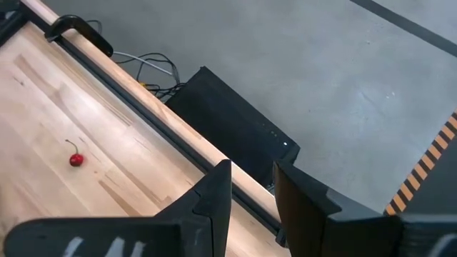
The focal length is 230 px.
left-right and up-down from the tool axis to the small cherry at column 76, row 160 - 30 centimeters left, then 15 centimeters down
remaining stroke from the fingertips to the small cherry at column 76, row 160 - 28 centimeters
